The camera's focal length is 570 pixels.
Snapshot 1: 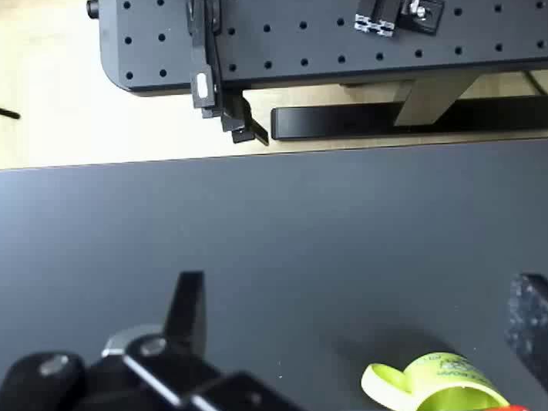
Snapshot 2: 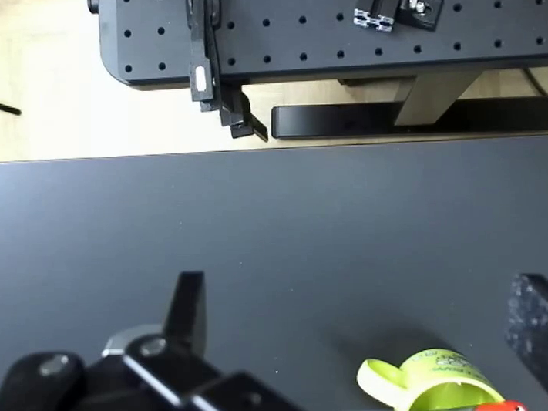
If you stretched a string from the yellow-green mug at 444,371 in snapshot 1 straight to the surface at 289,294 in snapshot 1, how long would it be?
15.5 cm.
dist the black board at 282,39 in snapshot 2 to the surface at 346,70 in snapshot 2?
5.9 cm.
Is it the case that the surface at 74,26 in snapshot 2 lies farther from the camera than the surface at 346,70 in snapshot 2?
Yes.
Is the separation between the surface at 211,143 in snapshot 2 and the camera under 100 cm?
No.
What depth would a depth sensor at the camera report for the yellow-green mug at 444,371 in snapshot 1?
46.6 cm.
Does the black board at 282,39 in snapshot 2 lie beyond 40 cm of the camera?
Yes.
